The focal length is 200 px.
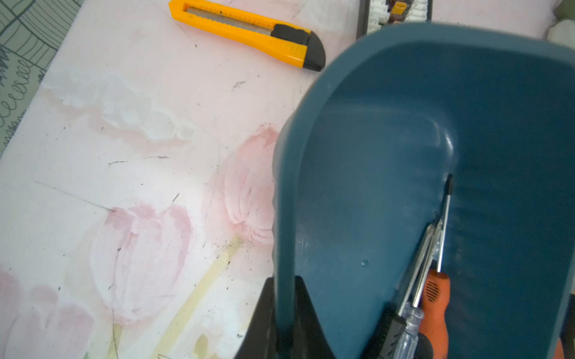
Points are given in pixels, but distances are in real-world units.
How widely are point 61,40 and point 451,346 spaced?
43.5 cm

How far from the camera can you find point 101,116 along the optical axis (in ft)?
0.637

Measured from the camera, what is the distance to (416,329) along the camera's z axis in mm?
157

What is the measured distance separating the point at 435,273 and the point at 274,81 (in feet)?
0.694

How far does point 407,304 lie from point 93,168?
297 mm

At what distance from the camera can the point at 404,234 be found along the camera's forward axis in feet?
0.521

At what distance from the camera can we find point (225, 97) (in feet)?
0.656

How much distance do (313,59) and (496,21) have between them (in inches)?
8.44

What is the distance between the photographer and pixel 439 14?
219 millimetres

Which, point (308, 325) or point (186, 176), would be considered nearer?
point (308, 325)

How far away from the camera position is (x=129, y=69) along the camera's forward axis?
0.656 feet

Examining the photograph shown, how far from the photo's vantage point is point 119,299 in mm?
178

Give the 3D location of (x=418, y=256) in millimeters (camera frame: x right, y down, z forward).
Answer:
(107, 61, 161)

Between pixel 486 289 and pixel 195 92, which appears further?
pixel 195 92

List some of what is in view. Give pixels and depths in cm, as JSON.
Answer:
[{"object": "yellow utility knife", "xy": [248, 31], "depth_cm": 19.4}]

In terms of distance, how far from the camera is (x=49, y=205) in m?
0.184

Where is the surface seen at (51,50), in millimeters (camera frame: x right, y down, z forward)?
(-233, -117, 200)
